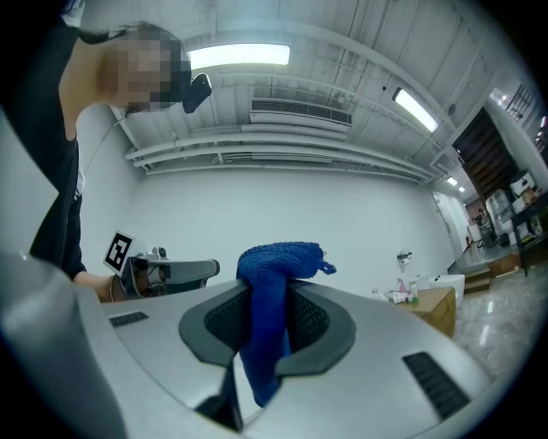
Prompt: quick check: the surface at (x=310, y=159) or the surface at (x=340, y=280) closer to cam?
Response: surface at (x=340, y=280)

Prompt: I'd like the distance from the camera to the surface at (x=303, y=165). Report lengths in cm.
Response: 184

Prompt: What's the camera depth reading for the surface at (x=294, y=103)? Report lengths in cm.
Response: 118

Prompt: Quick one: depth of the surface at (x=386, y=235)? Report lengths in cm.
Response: 152

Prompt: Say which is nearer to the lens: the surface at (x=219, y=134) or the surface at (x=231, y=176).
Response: surface at (x=219, y=134)

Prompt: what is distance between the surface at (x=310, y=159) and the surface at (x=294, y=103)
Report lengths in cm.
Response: 83

